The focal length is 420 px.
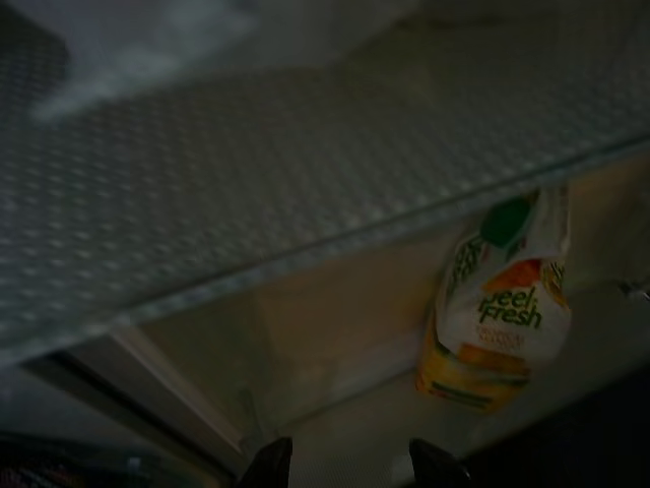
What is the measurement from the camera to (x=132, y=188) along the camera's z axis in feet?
0.486

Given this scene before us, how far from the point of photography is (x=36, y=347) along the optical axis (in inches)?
4.82

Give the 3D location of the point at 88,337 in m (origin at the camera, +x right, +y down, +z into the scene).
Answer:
(-0.073, 0.029, 0.126)

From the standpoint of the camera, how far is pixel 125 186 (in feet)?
0.488

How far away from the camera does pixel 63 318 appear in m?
0.123

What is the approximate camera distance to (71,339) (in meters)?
0.124

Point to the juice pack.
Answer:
[501, 306]

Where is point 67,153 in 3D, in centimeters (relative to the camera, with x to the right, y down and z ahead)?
(-9.9, -3.4, 15.7)

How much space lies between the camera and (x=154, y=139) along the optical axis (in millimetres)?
162

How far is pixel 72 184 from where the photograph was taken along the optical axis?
148mm

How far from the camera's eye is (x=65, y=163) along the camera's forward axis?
0.154 meters
